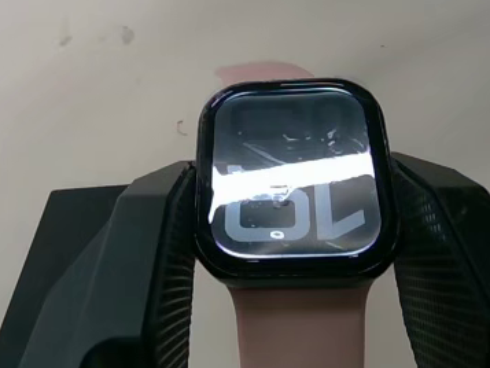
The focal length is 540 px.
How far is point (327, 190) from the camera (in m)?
0.090
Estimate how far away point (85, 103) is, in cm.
33.6
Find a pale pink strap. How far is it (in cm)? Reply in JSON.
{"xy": [301, 335], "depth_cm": 8.7}
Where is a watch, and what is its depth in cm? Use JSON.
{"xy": [295, 203], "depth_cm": 8.9}
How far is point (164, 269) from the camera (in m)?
0.067
